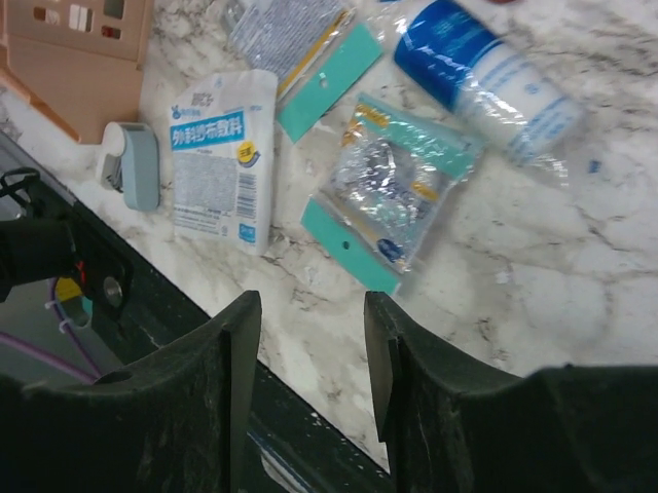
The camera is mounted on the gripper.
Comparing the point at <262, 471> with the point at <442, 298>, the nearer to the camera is the point at <442, 298>.
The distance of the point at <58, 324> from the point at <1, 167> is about 203 millimeters.
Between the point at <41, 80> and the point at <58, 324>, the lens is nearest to the point at <41, 80>.
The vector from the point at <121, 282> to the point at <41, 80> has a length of 182 millimeters.
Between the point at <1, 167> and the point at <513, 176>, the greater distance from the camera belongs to the point at <1, 167>.
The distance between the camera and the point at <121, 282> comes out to 375 millimeters.
